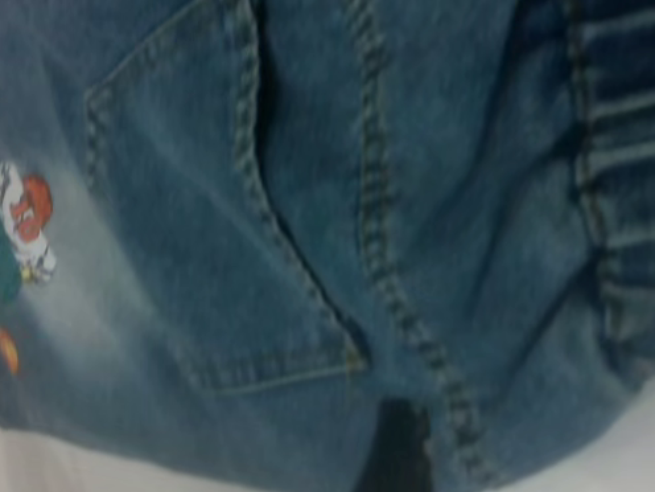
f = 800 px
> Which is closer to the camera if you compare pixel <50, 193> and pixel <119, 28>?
Pixel <119, 28>
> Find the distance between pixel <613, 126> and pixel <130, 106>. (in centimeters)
16 cm
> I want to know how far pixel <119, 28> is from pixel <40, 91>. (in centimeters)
8 cm
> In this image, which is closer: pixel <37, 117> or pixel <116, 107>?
Pixel <116, 107>
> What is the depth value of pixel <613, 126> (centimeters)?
15 cm
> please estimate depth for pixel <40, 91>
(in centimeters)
31 cm
